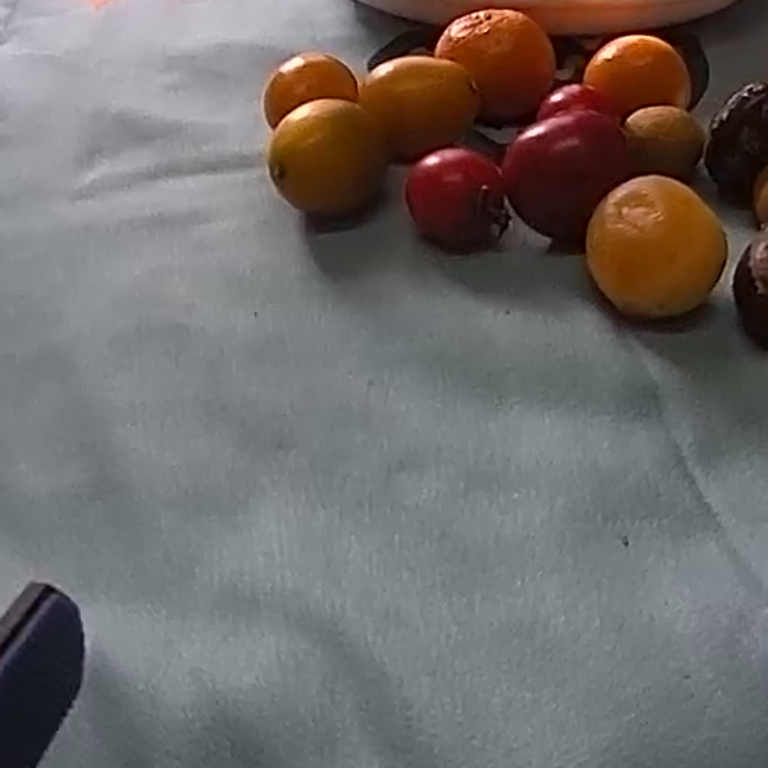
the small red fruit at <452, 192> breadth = 3.0 cm
